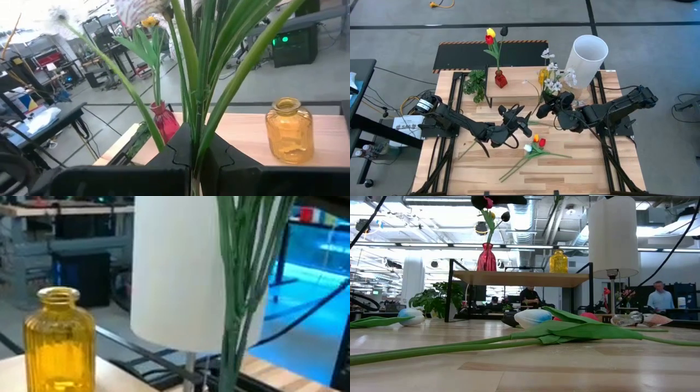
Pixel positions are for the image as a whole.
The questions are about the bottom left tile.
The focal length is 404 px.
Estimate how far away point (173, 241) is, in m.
0.394
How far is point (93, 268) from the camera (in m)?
3.472
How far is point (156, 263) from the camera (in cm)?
41.4
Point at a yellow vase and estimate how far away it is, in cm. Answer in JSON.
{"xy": [57, 349], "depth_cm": 33.1}
